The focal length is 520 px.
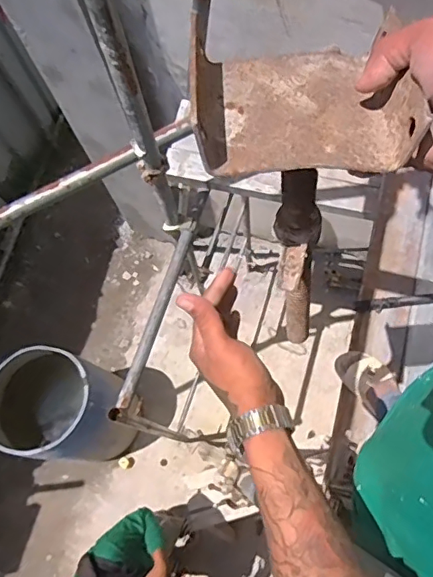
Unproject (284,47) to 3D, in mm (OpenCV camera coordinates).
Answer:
(248, -871, 1841)

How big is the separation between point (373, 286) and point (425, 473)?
1.21m

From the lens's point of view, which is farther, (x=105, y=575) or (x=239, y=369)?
(x=105, y=575)

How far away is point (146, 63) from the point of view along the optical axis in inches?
86.61

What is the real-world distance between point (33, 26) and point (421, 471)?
7.192 ft

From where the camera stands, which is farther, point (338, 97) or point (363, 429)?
point (363, 429)

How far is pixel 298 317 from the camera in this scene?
2.125 ft

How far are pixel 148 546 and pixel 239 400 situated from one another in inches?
75.29

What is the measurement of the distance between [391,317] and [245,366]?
1.18m

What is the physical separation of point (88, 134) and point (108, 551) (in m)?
1.97

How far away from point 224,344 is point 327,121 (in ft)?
0.67

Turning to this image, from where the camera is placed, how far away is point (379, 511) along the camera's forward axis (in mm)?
487

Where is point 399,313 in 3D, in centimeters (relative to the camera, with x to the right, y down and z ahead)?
(55.3, 7.6, 151.8)

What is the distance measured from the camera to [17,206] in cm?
142.9

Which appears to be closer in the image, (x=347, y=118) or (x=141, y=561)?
(x=347, y=118)

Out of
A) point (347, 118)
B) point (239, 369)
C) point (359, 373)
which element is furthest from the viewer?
point (359, 373)

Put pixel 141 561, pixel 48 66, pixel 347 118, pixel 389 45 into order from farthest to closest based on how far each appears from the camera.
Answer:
1. pixel 48 66
2. pixel 141 561
3. pixel 347 118
4. pixel 389 45

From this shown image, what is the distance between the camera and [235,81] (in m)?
0.41

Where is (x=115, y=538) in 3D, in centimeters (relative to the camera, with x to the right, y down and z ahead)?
(-37.4, 94.4, 199.8)

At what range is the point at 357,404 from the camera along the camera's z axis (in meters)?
1.46

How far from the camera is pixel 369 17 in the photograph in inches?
65.40

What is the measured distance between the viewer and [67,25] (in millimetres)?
2028

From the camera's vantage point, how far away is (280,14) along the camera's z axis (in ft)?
5.74
